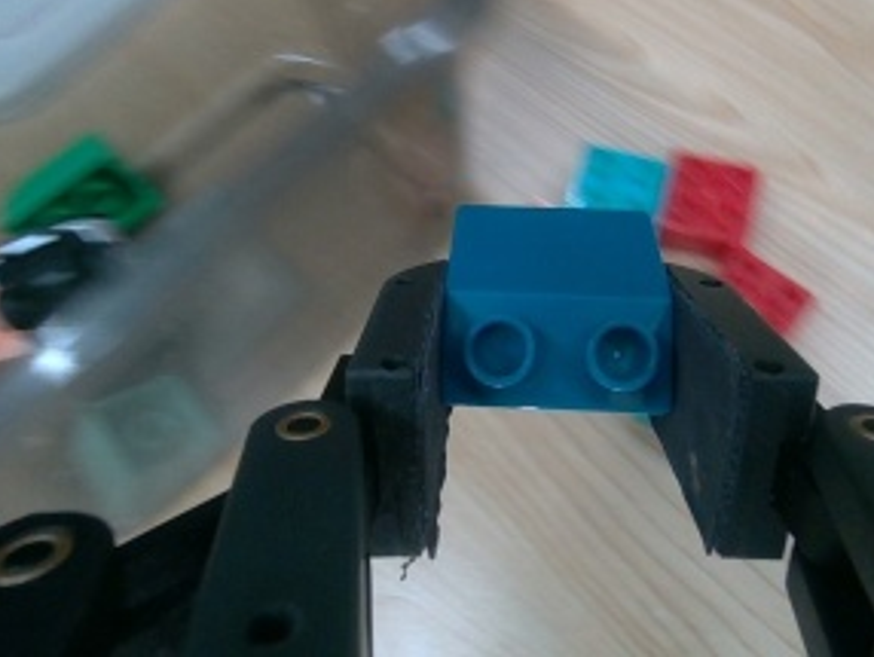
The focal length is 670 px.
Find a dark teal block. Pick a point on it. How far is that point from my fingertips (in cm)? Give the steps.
Where the fingertips would meet: pixel (537, 327), depth ≈ 11.2 cm
Dark teal block: pixel (554, 343), depth ≈ 9.5 cm
Ahead = object depth - fingertip depth = 9.5 - 11.2 = -1.7 cm
Right of the fingertips ≈ 0.1 cm
Down from the fingertips ≈ 0.1 cm
Distance = √(ahead² + right² + down²) = √((-1.7)² + 0.1² + 0.1²) = 1.7 cm
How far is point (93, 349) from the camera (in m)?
0.259
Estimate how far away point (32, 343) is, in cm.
23.6
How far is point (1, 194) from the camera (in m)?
0.292
